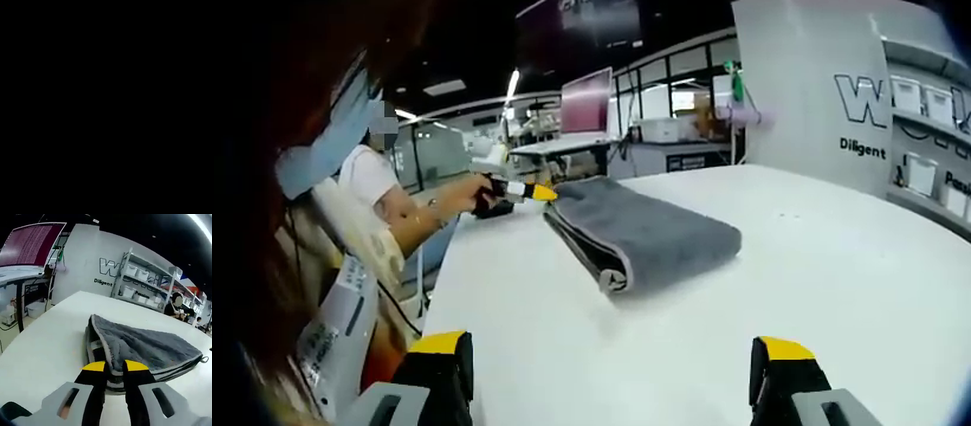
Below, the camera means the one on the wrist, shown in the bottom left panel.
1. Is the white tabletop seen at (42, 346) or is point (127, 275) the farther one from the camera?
Point (127, 275), by depth.
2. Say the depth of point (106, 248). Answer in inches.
I'd estimate 83.5 inches.
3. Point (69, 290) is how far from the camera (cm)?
It's roughly 245.1 centimeters from the lens.
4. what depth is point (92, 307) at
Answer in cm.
Around 49.0 centimeters.
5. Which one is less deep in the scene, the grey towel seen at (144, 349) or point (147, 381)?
That's point (147, 381).
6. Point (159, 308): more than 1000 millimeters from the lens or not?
yes
